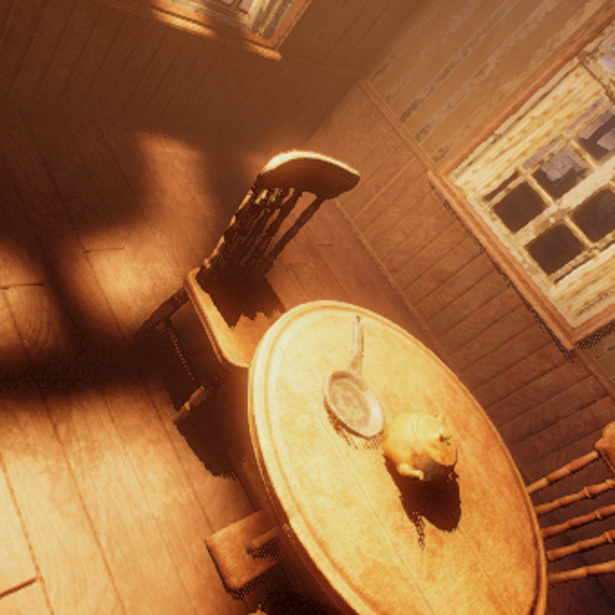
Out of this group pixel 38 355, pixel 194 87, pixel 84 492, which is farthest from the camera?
pixel 194 87

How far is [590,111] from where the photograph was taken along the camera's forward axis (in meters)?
42.2

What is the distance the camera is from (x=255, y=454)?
1.82 metres

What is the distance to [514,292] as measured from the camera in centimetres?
427

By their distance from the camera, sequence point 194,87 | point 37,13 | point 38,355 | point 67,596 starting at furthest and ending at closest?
point 194,87 > point 37,13 > point 38,355 > point 67,596

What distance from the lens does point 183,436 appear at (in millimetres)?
2628

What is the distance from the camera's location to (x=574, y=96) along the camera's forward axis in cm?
390

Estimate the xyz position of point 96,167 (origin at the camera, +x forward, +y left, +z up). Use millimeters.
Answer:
(3351, 1285, 853)

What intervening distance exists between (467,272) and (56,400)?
124 inches

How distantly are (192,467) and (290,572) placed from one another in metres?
0.61

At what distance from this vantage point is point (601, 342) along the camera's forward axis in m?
4.01

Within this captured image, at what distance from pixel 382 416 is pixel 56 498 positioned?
125cm

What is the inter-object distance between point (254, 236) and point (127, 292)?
84 centimetres

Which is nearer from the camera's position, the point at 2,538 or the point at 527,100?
the point at 2,538

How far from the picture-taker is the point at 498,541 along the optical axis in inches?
89.6

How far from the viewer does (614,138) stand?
39.9 meters

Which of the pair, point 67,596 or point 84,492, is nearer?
point 67,596

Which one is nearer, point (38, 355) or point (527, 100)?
point (38, 355)

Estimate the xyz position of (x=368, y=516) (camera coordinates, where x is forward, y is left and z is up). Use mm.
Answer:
(1913, -181, -662)

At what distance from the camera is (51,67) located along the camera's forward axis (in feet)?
10.3

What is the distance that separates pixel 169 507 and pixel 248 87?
3.05m

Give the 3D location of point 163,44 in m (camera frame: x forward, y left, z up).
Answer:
(3.43, 0.90, 1.63)

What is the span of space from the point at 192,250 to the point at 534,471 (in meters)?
2.85
